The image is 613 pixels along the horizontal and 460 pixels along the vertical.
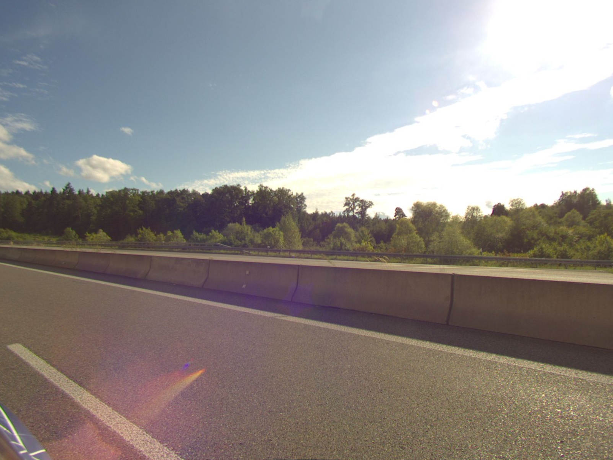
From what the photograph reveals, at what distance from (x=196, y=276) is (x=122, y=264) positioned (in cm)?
515

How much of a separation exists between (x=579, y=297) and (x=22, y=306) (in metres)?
10.3

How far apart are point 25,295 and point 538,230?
4705 centimetres

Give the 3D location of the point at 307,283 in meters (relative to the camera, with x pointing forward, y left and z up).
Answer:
(8.37, -0.02, -1.14)

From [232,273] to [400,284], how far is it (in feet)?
16.1

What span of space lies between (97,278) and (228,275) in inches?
255

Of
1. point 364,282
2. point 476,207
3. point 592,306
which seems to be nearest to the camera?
point 592,306

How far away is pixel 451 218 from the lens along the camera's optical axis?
45.8 metres

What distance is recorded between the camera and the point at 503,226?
57957 millimetres

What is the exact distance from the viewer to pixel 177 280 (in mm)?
11709

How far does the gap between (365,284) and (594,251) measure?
32.3 meters

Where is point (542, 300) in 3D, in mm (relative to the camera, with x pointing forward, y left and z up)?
(5411, -3357, -971)

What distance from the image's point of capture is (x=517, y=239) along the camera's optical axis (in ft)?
153

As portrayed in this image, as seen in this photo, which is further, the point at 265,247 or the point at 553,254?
the point at 265,247

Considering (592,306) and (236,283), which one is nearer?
(592,306)

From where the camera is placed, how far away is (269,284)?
29.9 feet

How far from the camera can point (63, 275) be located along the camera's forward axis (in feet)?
50.1

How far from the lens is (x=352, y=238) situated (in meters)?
49.3

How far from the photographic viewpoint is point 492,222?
2134 inches

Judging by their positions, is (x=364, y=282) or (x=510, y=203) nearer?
(x=364, y=282)

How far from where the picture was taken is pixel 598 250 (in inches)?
1247

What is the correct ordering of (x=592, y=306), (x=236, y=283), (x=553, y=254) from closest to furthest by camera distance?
(x=592, y=306)
(x=236, y=283)
(x=553, y=254)

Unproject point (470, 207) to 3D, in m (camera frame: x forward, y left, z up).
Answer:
(68.70, -29.60, 3.96)
